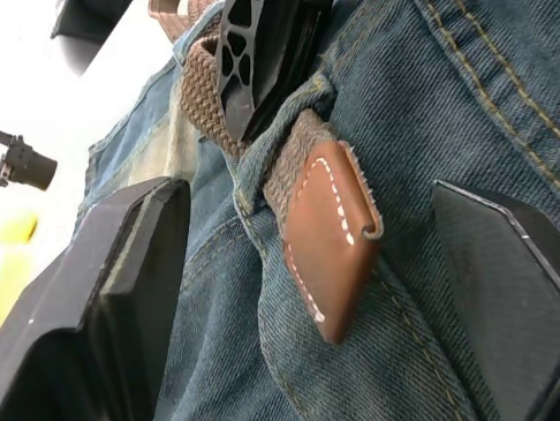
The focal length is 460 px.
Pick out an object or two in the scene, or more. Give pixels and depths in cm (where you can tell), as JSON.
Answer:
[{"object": "braided belt", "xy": [326, 220]}, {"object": "denim shorts", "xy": [484, 62], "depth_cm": 10.7}]

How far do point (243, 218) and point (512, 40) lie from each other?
9.6 cm

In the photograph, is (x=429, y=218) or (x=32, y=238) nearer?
(x=429, y=218)

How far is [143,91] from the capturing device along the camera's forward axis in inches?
16.44

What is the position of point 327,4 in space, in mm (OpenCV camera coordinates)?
(15, -65, 139)

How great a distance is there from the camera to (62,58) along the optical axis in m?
0.844

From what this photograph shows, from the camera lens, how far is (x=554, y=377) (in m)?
0.065

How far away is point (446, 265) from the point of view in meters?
0.101

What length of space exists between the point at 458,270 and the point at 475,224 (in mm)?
12

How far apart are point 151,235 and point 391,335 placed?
59 millimetres

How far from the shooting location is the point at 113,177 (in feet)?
1.295

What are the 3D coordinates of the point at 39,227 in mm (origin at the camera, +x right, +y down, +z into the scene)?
(-315, 22, 585)

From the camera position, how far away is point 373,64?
0.415ft

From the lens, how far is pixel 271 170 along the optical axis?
14.6 cm

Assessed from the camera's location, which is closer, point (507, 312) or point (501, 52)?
point (507, 312)

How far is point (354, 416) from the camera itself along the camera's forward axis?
10.3 cm
